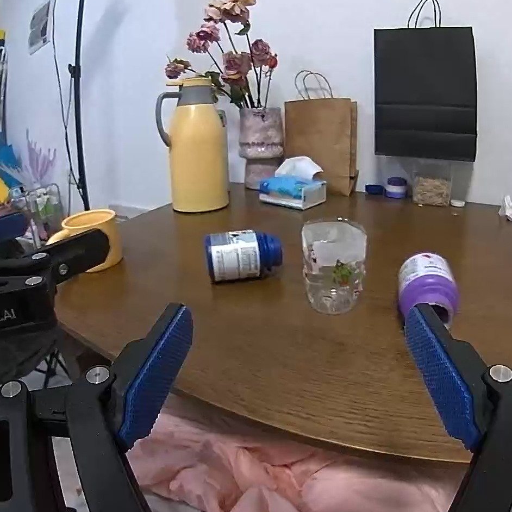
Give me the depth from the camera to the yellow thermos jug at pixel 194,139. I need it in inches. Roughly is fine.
27 in
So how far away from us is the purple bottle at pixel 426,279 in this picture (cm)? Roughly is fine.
31 cm
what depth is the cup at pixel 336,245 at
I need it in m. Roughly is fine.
0.33 m
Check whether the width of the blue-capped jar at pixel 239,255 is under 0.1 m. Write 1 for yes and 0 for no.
1
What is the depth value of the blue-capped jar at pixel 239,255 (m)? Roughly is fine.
0.40 m
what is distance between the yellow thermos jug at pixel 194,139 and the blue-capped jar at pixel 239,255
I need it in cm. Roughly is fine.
40 cm
